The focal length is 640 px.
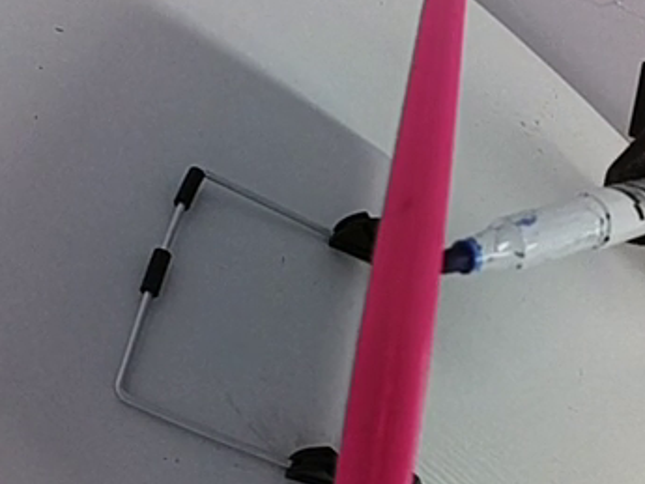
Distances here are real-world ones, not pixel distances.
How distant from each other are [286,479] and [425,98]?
28.3cm

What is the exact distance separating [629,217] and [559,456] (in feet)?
1.175

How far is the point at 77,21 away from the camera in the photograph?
1.381 ft

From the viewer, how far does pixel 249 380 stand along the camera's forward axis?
1.108 feet

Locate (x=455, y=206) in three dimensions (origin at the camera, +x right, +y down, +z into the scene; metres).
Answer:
(0.103, -0.028, 0.488)

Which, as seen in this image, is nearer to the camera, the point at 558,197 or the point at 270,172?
the point at 270,172

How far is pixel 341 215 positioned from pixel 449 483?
188mm

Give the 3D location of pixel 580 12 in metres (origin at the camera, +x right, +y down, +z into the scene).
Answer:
(0.301, -0.275, 0.678)

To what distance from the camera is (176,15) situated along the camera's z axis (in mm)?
467

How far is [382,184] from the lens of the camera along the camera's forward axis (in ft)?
1.523

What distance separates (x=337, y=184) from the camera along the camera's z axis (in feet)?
1.455

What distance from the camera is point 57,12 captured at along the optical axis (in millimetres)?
417

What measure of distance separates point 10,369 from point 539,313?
0.369 m

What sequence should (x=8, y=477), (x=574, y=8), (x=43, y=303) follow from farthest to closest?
(x=574, y=8) → (x=43, y=303) → (x=8, y=477)

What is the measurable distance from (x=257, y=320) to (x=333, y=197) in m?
0.116

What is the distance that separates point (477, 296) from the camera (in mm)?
447

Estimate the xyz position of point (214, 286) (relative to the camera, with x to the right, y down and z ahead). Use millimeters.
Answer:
(-62, 25, 359)

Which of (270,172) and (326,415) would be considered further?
(270,172)

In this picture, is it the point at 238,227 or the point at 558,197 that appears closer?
the point at 238,227

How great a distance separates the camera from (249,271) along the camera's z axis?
37.5 centimetres

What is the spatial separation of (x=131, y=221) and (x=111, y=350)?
0.266 feet

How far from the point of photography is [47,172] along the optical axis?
0.349 meters

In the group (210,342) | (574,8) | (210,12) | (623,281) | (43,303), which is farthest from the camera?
(574,8)
